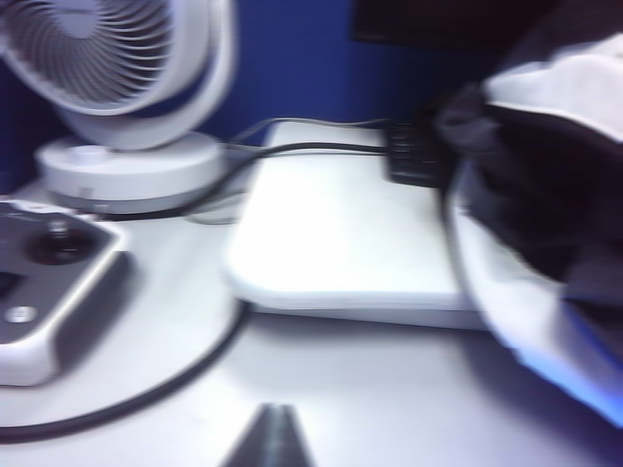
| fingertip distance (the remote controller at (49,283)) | 260 millimetres. |
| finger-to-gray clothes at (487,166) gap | 265 millimetres. |
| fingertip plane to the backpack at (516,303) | 147 millimetres. |
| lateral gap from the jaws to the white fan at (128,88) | 186 millimetres left. |
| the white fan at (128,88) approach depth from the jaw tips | 393 millimetres. |
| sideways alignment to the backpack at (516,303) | 124 millimetres right. |
